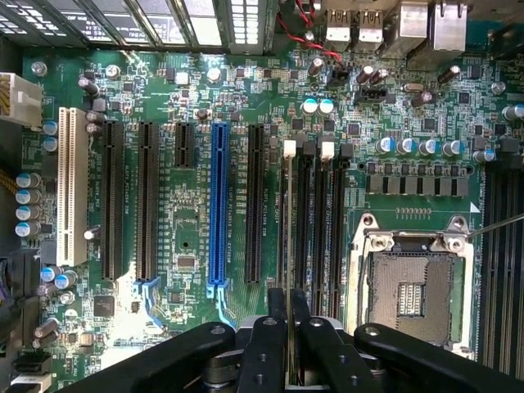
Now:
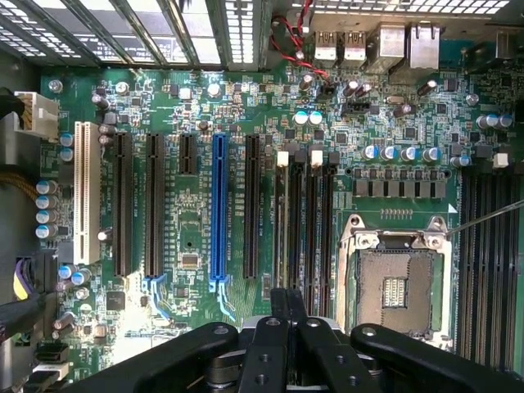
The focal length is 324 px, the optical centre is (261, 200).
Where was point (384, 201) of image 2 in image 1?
[400, 199]
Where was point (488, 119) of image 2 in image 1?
[516, 110]
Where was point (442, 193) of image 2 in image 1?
[464, 191]
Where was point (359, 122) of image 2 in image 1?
[373, 112]
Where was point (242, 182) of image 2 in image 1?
[244, 177]
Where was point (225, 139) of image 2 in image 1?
[226, 129]
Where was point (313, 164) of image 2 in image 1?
[324, 157]
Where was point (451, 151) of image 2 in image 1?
[474, 144]
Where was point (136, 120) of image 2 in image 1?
[128, 108]
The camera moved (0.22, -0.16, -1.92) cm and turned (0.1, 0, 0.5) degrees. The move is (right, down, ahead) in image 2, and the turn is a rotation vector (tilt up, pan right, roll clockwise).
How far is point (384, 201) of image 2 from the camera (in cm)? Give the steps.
In image 1: (400, 199)
Lens distortion: small
Without the rotation = (400, 199) rotated by (-0.1, 0, -0.5) degrees = (400, 198)
Shift in x = 400 - 384 = 16 px
Pixels from centre = 400 - 261 = 139 px
Depth = (focal length * move right - pixels from centre * move ahead) / shift = (324 * 0.22 - 139 * (-1.92)) / 16 = (71.28 - (-266.88)) / 16 = 338.16 / 16 = 21.1 cm
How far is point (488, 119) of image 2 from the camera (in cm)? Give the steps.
In image 1: (516, 110)
Lens distortion: small
Without the rotation = (516, 110) rotated by (-0.1, 0, -0.5) degrees = (515, 108)
Shift in x = 515 - 488 = 27 px
Pixels from centre = 515 - 261 = 254 px
Depth = (focal length * move right - pixels from centre * move ahead) / shift = (324 * 0.22 - 254 * (-1.92)) / 27 = (71.28 - (-487.68)) / 27 = 558.96 / 27 = 20.7 cm
